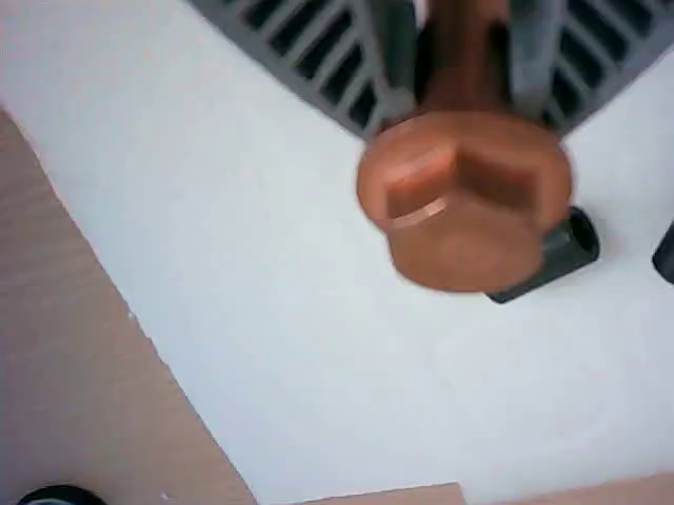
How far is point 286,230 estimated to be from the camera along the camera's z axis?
0.816 ft

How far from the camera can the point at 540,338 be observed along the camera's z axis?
265mm

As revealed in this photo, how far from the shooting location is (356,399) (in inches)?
9.19

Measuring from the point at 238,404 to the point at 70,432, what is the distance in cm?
6.8

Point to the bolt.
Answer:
[463, 201]

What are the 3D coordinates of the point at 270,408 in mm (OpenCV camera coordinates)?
(-31, 72, 220)

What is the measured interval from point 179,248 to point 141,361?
5.6 centimetres

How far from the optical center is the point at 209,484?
7.86 inches

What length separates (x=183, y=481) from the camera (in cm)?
19.7

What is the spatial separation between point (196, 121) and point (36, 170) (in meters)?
0.080

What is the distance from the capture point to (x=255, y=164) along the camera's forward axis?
249 millimetres

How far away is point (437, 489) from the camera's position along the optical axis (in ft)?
0.749

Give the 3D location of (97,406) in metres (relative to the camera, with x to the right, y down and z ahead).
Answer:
(-0.100, 0.064, 0.200)

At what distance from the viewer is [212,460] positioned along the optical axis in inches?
8.04

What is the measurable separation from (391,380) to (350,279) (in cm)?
5.5
